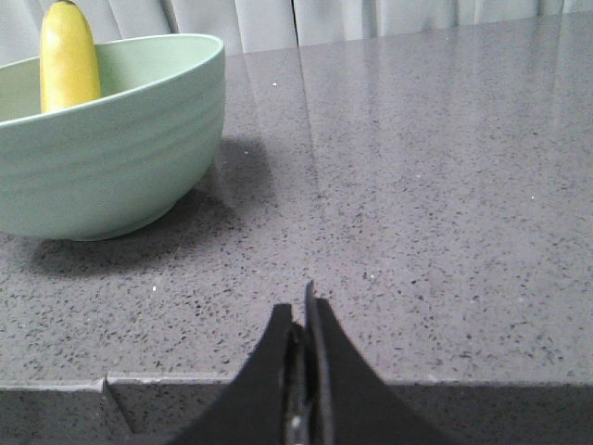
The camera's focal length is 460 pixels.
**Question:** need distance pixel <205, 158> to pixel <101, 132>
Use inches. Reply in plain English.
**Answer:** The distance is about 3.0 inches.

**Question:** Out of pixel <101, 132> and pixel <485, 90>, which is closer in? Reply in plain English.
**Answer:** Pixel <101, 132> is nearer the lens.

**Question:** What's the camera depth reading for pixel <569, 151>? Use inches. Reply in plain English.
**Answer:** Looks like 12.1 inches.

**Question:** Is pixel <132, 286> at less than 4 inches from the camera? Answer yes or no.
**Answer:** no

**Question:** If I drew a straight line from pixel <97, 316> to pixel <485, 90>, how long would it be? Use inches. Reply in plain English.
**Answer:** 15.0 inches or so.

**Question:** How far does pixel <205, 158> lie from the point of view of this shot? Use inches. Reply in plain English.
**Answer:** The depth is 11.1 inches.

